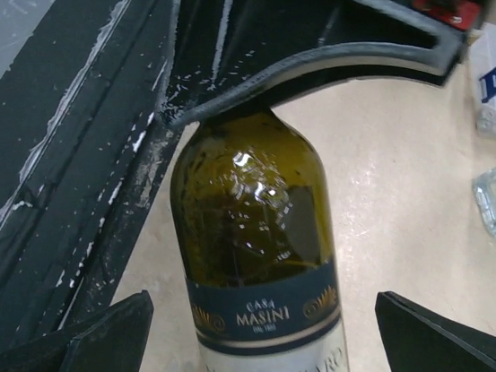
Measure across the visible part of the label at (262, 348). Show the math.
Physical size ≈ 6.6 cm
Opposite edges: (202, 356), (343, 338)
Size in the image = √((343 − 202)² + (356 − 338)²) = 142 px
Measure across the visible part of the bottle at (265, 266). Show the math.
Physical size ≈ 6.6 cm
Opposite edges: (186, 277), (333, 257)
Size in the image = √((333 − 186)² + (277 − 257)²) = 148 px
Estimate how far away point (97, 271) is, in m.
0.275
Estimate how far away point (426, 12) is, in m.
0.113
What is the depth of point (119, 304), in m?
0.123
